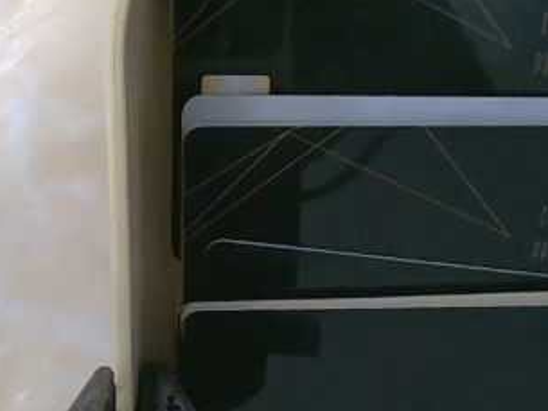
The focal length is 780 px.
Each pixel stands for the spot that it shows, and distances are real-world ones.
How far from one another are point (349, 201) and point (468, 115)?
0.075ft

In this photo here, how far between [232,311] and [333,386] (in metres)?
0.024

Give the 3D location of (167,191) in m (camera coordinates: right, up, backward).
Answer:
(-0.019, 0.002, -0.133)

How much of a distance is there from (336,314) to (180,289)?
28 mm

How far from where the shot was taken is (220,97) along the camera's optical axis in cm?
12.9

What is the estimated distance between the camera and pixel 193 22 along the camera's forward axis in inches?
5.10

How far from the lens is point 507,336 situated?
14.2cm

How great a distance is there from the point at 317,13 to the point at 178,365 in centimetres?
6.6

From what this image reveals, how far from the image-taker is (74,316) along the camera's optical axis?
0.524 feet

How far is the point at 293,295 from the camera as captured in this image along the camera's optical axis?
0.457 feet

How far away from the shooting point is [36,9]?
0.145 m

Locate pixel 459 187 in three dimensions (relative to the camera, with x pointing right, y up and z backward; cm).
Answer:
(3.0, 0.3, -13.5)

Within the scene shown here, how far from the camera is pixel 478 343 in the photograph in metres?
0.142

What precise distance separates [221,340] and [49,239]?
4.4 centimetres

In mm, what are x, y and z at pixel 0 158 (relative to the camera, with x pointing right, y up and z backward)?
(-55, 10, -151)

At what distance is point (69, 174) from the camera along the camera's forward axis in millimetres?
152

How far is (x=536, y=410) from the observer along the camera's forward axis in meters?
0.147

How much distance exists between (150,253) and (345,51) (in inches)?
1.80
